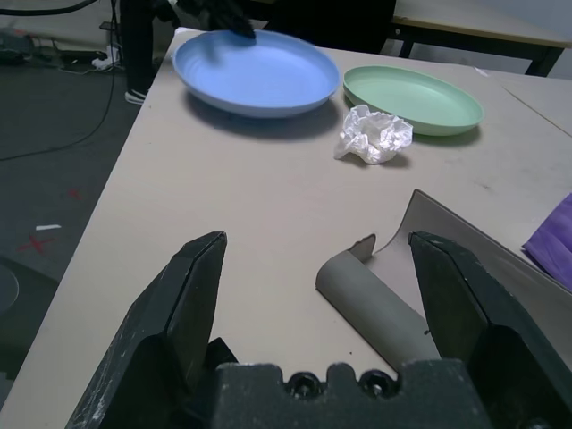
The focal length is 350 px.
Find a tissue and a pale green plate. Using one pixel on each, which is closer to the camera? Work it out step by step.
Tissue: pixel (374, 136), depth: about 36.6 cm
Pale green plate: pixel (440, 109), depth: about 49.6 cm
Comparison: 36.6 < 49.6
Closer: tissue
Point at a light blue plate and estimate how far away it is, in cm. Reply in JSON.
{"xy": [274, 75], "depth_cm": 47.8}
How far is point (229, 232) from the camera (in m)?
0.256
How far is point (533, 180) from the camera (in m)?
0.398
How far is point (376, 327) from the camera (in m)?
0.194
